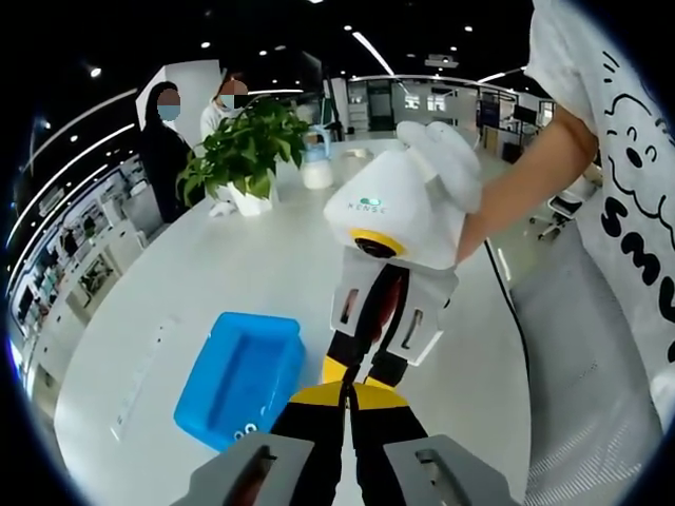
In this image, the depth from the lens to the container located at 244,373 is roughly 25.3 centimeters.
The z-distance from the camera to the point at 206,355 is 22.9 centimeters.
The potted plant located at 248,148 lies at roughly 44.5 centimeters from the camera.
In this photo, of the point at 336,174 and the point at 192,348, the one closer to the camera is the point at 192,348.
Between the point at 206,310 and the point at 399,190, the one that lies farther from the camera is the point at 206,310.
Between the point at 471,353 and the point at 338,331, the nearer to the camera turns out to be the point at 338,331.
